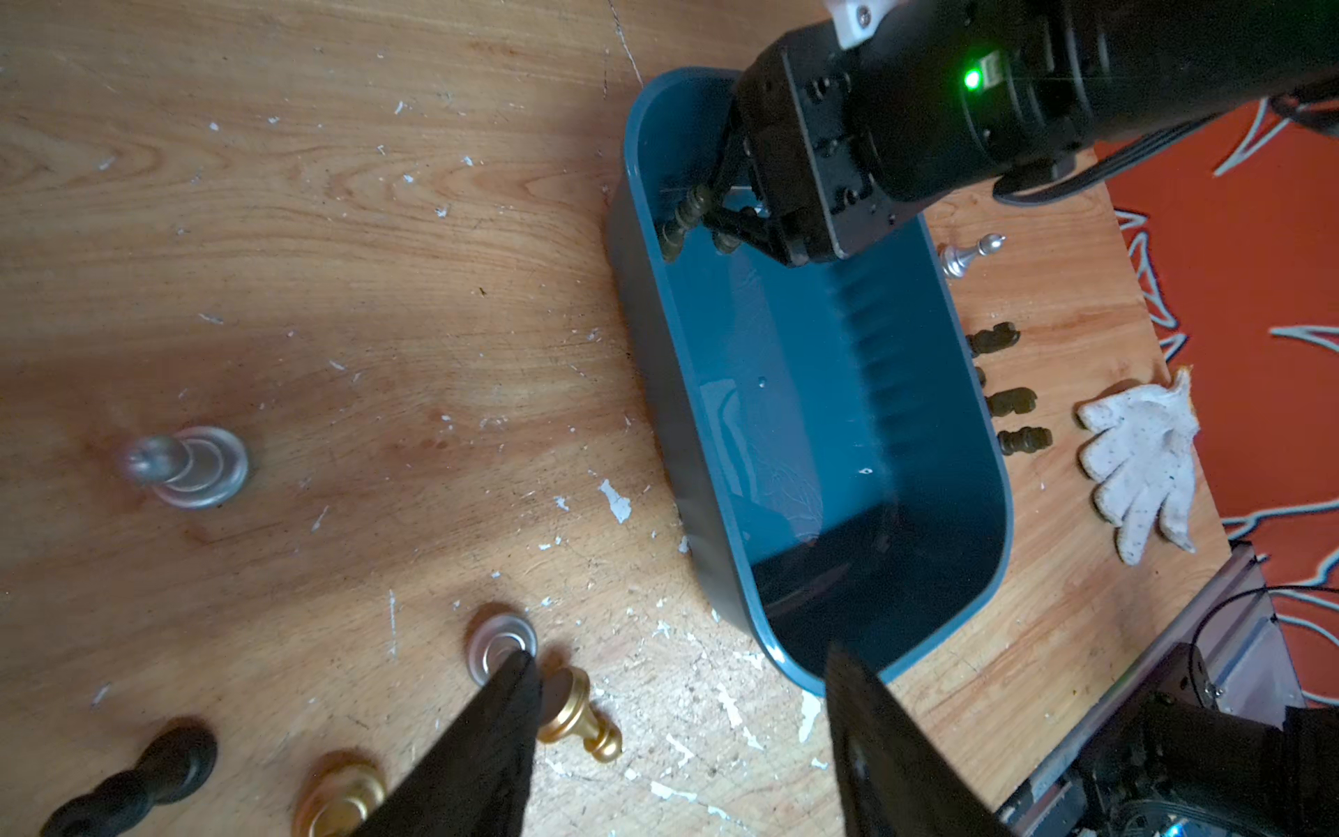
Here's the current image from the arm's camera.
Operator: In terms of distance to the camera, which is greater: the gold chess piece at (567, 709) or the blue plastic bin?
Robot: The more distant is the blue plastic bin.
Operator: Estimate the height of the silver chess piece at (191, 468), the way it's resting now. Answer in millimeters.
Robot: It's 38 millimeters tall.
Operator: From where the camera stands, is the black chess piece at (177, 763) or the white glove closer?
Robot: The black chess piece is closer to the camera.
